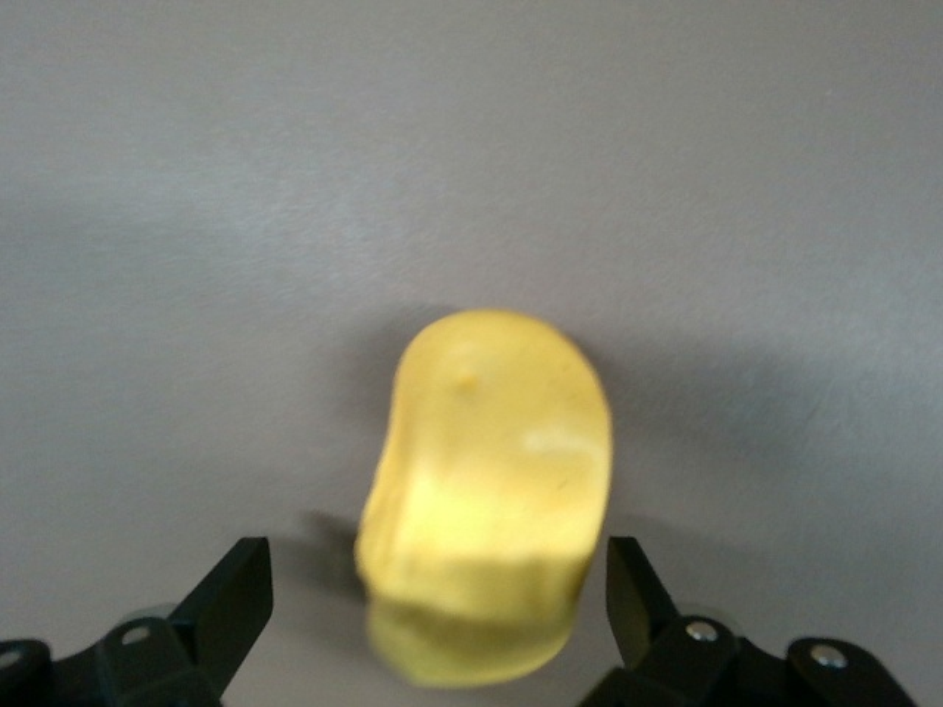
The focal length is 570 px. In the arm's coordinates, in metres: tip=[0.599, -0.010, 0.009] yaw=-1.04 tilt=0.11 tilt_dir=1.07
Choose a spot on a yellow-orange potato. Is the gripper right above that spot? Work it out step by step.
Yellow-orange potato: pixel (492, 470)
Going straight down, the gripper lands at: (440, 575)
Error right in the image ≈ 0.017 m
Error up in the image ≈ 0.037 m
Image right, in the arm's axes = (cos(yaw), sin(yaw)) = (cos(-1.04), sin(-1.04)) = (0.506, -0.862)
Image up, in the arm's axes = (-sin(yaw), cos(yaw)) = (0.862, 0.506)
Move = error right * image right + error up * image up = 0.017 * (0.506, -0.862) + 0.037 * (0.862, 0.506) = (0.040, 0.004) m
Goal = tip + move = (0.599, -0.010) + (0.040, 0.004) = (0.639, -0.006) m
Distance to move = sqrt(0.040^2 + 0.004^2) = 0.040 m
Lined up (within 0.02 m)? 0.040 >= 0.02, so no
